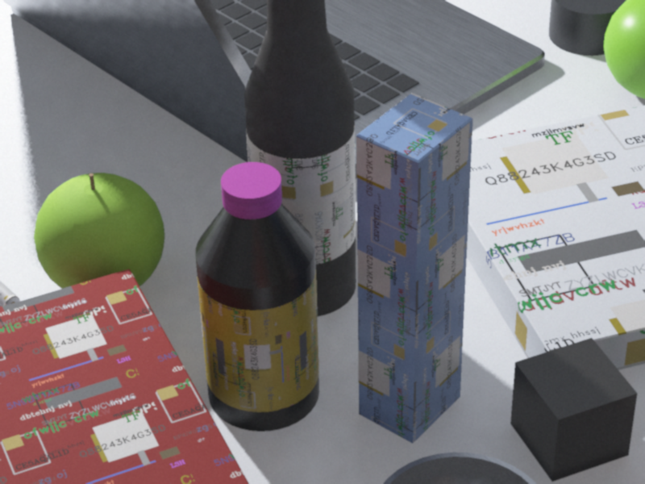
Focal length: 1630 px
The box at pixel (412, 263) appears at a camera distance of 792 millimeters.
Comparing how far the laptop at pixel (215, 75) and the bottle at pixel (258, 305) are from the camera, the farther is the laptop.
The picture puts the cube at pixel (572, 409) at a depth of 824 millimeters.
